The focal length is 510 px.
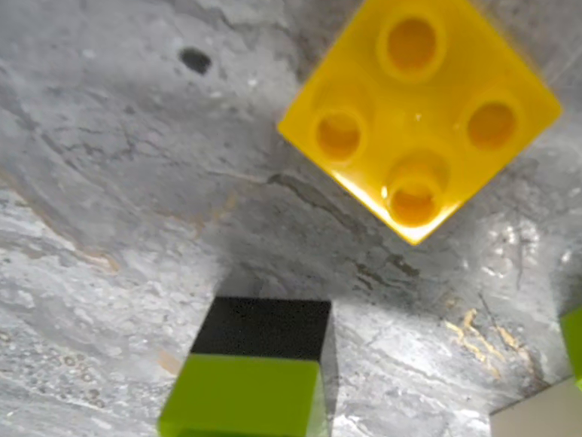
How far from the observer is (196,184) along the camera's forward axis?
116 millimetres

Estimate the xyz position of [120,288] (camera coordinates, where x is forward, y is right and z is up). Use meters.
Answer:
(0.136, -0.044, -0.018)

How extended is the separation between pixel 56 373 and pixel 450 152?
135 millimetres

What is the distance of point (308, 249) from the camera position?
0.118 meters

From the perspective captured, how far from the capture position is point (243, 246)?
0.121m

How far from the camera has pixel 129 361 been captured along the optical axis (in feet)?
0.489

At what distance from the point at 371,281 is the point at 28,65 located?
8.3 cm

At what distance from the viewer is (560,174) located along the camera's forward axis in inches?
3.86

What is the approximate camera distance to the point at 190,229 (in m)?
0.122

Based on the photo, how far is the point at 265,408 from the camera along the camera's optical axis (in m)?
0.090

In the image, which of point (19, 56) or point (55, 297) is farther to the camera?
point (55, 297)

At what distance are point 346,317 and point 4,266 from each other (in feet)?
0.296

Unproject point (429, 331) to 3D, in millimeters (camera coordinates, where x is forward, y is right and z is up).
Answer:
(123, 35, -27)

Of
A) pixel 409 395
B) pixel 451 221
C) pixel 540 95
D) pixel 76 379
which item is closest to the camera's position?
pixel 540 95

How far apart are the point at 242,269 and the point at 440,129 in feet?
0.203

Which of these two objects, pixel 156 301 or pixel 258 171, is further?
pixel 156 301

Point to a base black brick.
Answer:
[266,326]

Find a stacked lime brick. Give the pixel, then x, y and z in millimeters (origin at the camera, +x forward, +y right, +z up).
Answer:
(247,404), at (91, -8, -32)

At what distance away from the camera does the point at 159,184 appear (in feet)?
0.386
